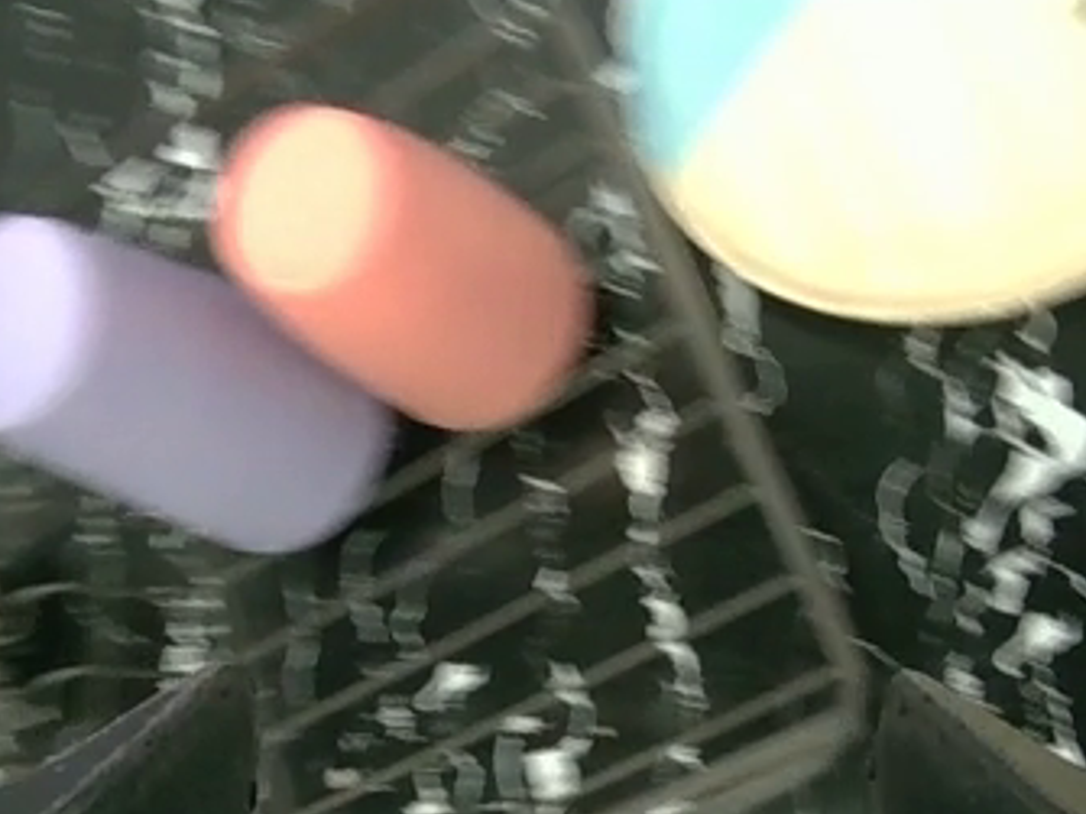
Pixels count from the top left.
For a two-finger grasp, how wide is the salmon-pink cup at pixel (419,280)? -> 68 mm
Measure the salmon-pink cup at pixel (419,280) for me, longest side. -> 123 mm
